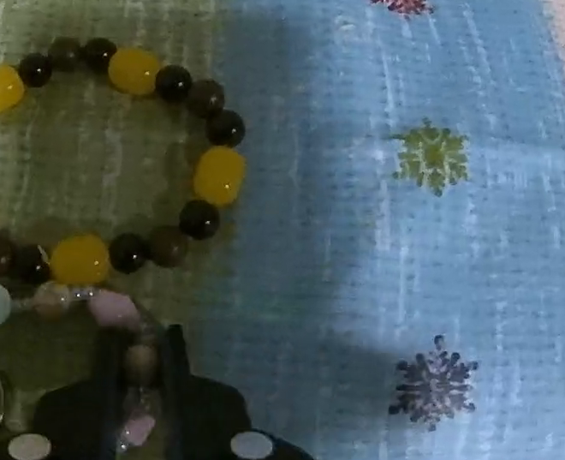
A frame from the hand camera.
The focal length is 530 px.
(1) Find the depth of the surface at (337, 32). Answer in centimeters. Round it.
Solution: Roughly 15 cm
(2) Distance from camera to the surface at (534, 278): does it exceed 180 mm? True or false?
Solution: False
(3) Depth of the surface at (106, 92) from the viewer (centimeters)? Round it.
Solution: Roughly 13 cm
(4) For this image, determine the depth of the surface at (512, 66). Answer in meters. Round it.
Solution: Roughly 0.15 m
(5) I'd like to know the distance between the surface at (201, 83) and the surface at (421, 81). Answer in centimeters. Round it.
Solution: Roughly 6 cm
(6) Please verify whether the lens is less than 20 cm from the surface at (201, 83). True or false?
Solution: True
